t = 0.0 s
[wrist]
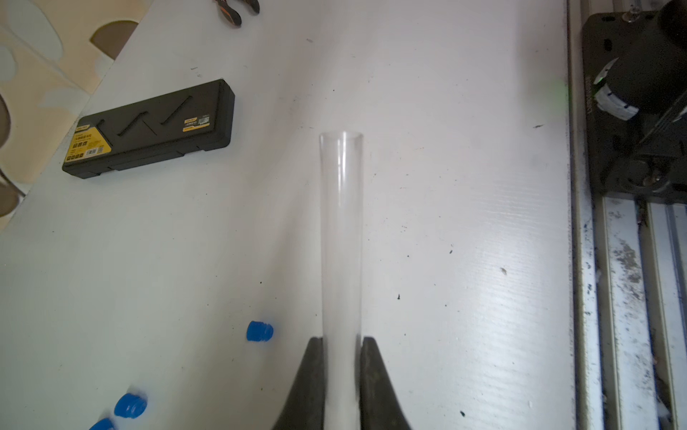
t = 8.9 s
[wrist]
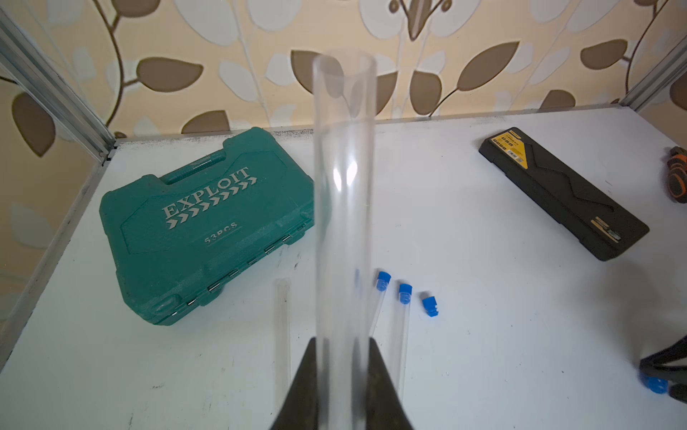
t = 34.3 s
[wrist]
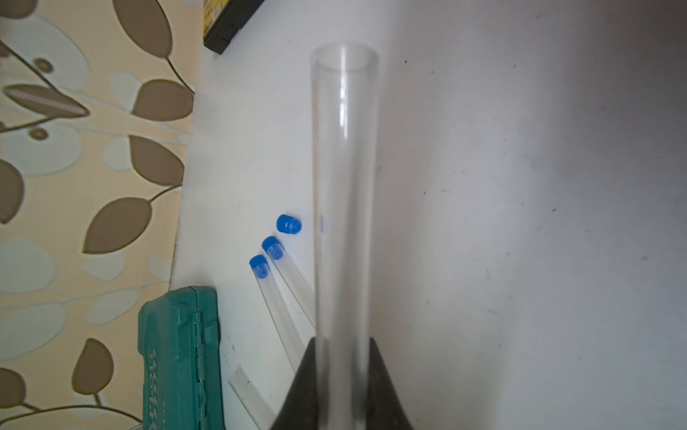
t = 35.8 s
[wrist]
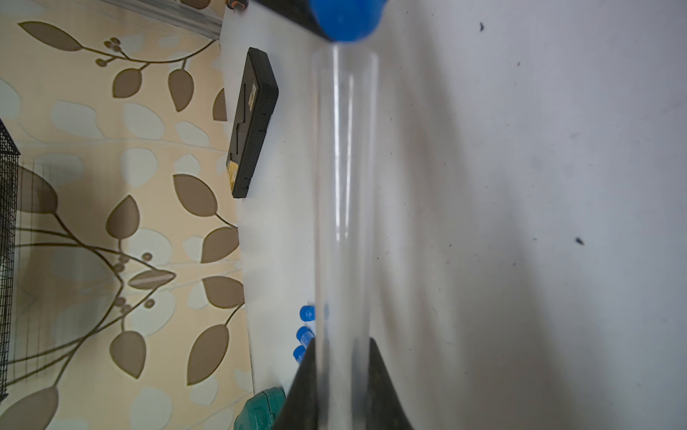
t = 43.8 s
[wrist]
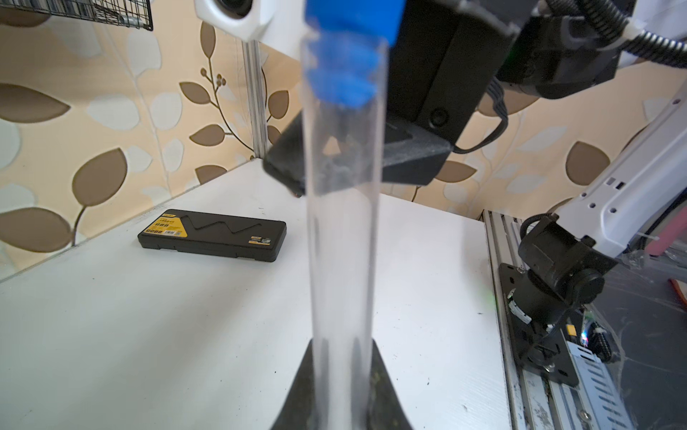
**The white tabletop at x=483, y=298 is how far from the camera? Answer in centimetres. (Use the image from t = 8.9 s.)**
Approximately 31.1 centimetres

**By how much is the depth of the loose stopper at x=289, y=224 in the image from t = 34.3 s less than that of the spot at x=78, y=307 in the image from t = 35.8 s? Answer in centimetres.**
21.5 centimetres

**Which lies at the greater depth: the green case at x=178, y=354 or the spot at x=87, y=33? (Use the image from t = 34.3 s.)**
The spot at x=87, y=33

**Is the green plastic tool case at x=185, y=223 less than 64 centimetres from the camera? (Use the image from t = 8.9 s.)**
Yes

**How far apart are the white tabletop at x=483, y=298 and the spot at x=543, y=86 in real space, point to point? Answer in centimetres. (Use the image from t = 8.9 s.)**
Approximately 50.3 centimetres

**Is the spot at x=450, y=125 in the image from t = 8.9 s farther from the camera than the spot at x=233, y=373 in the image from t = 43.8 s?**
Yes

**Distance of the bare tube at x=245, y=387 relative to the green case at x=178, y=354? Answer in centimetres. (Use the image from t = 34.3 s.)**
Approximately 8.6 centimetres

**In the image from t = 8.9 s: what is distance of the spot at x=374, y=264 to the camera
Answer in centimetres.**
Approximately 33.0 centimetres

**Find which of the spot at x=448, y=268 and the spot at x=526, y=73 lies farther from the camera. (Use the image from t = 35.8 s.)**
The spot at x=448, y=268

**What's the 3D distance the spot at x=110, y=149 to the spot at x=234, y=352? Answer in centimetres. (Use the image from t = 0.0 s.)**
Approximately 30.9 centimetres

